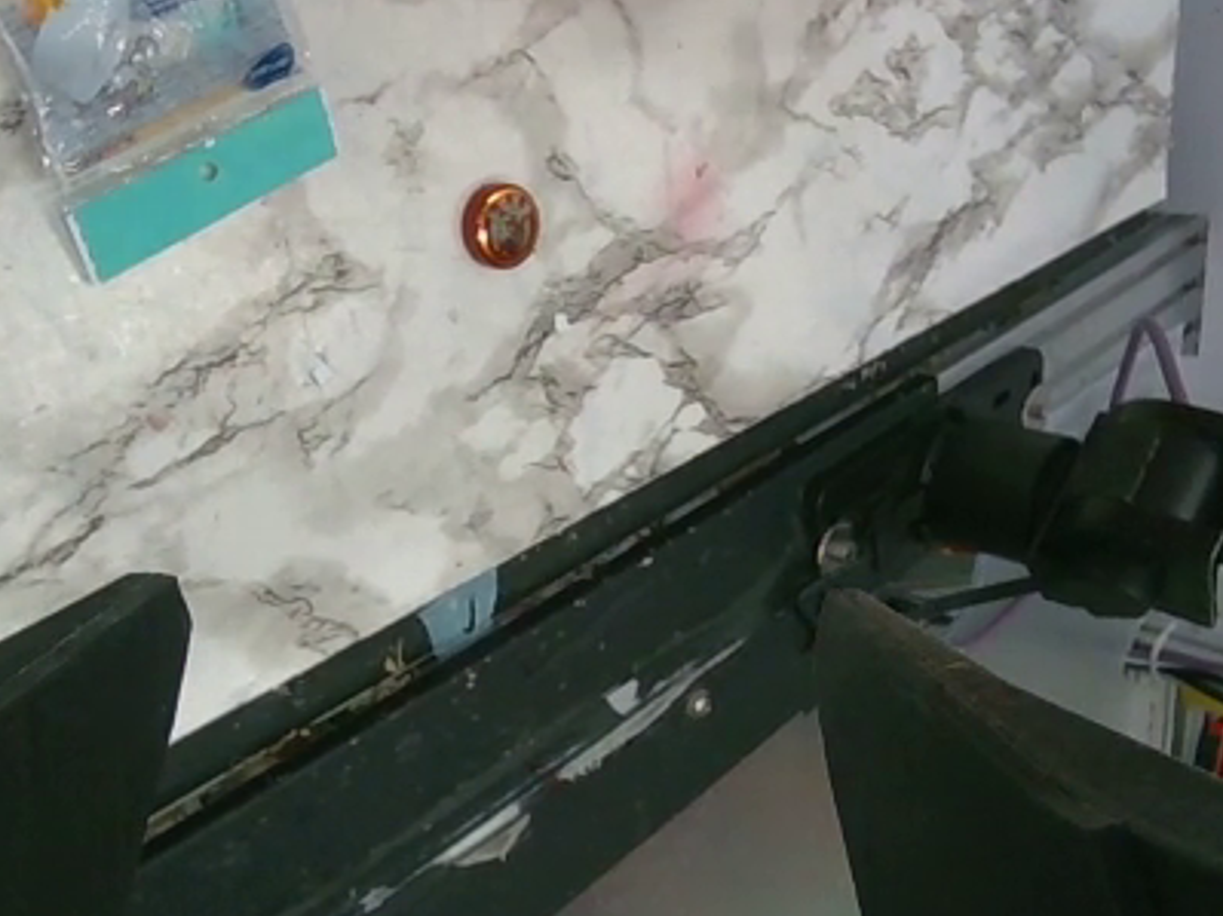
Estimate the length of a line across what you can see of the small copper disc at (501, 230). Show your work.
Real size ≈ 2.5 cm
Opposite edges: (501, 185), (501, 268)
Apparent size = 268 − 185 = 83 px
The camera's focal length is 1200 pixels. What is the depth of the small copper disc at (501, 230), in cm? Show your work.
Distance = focal length × real size ÷ apparent size = 1200 × 2.5 ÷ 83 = 36.1 cm
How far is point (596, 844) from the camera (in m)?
0.473
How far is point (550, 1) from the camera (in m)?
0.368
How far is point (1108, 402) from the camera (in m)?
0.717
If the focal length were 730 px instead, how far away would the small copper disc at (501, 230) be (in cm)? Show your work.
Distance = focal length × real size ÷ apparent size = 730 × 2.5 ÷ 83 = 22.0 cm
